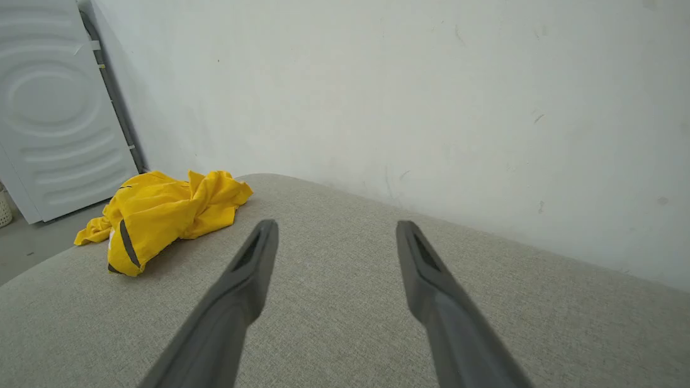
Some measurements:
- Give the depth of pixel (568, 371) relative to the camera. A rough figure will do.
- ~21 cm
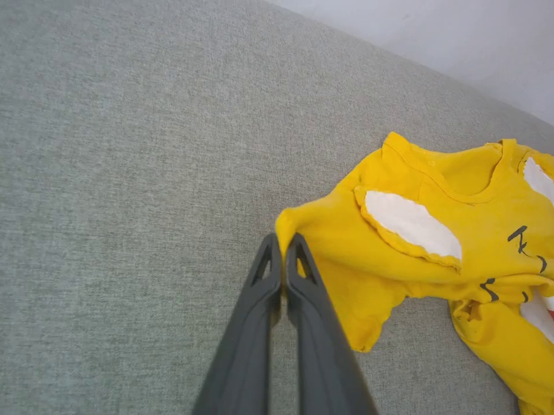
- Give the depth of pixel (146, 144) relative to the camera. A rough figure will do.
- ~18 cm
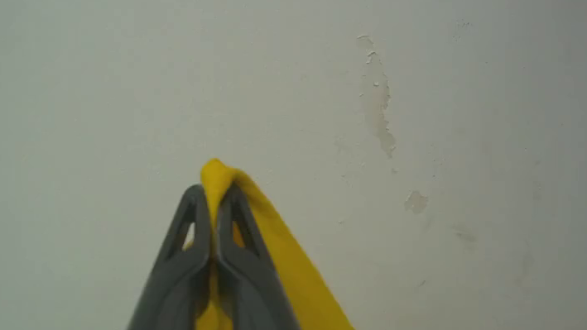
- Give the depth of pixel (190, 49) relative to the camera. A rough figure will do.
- ~27 cm
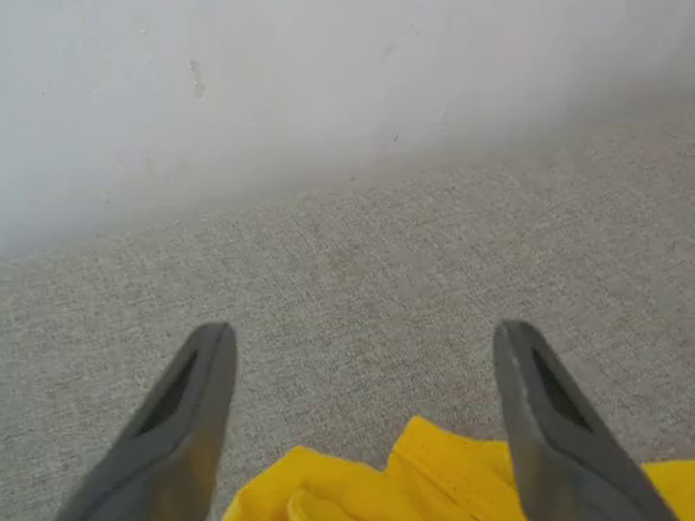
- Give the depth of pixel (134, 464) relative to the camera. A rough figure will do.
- ~8 cm
